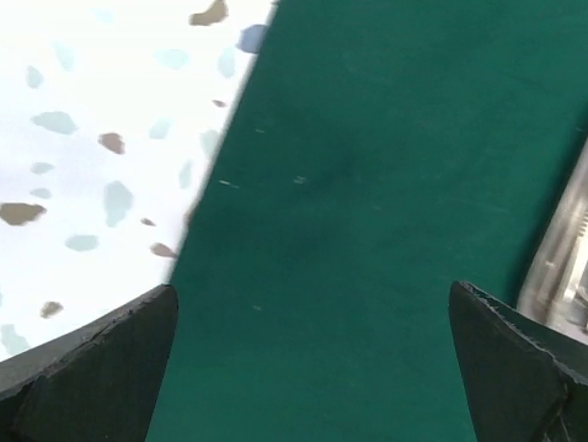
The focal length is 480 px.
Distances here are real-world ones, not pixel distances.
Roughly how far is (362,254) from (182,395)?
0.119 metres

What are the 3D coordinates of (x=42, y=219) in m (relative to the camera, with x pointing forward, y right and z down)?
(0.231, -0.115, -0.001)

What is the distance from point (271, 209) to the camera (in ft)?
0.804

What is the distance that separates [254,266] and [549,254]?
0.173m

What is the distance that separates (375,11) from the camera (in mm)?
234

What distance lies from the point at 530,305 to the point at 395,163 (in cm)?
12.1

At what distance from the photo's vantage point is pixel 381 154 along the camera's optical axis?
0.248 metres

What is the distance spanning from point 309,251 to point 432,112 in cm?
9.8

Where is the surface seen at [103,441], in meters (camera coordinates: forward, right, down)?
(0.104, -0.039, 0.046)

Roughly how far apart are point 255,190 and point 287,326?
7.5 cm

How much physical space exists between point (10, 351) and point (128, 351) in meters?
0.160

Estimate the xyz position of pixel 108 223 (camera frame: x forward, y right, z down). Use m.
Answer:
(0.236, -0.087, 0.001)

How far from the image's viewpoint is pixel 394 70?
24.1 centimetres

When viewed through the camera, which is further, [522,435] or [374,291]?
[374,291]

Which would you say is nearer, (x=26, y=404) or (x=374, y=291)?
(x=26, y=404)

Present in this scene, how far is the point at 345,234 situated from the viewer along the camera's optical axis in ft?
0.830

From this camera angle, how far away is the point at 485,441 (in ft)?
0.370

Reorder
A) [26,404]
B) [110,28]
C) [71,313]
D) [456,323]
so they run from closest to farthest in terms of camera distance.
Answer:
1. [26,404]
2. [456,323]
3. [110,28]
4. [71,313]

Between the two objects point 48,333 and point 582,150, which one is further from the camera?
point 582,150

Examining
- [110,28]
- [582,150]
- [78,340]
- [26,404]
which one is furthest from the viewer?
[582,150]

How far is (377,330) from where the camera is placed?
0.266 m

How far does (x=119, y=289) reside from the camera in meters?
0.243

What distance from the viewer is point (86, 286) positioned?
0.240m
